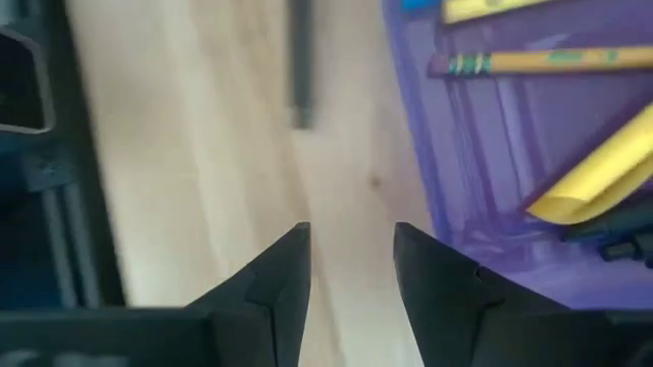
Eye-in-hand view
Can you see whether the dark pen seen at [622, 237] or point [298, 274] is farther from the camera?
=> the dark pen seen at [622, 237]
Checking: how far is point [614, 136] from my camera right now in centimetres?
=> 10.6 cm
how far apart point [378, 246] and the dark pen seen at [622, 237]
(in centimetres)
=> 8.1 cm
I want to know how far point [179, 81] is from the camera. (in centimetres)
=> 14.0 cm
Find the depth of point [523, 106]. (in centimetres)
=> 11.6 cm
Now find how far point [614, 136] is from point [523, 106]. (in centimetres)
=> 2.8 cm
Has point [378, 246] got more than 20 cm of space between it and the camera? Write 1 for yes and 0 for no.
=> 0
